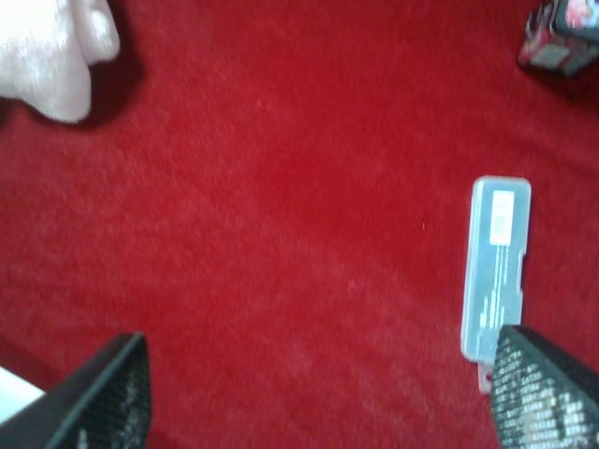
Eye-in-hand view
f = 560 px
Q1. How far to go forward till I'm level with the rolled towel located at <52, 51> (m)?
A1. Approximately 0.274 m

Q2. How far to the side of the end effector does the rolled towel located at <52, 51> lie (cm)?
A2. 15.7 cm to the left

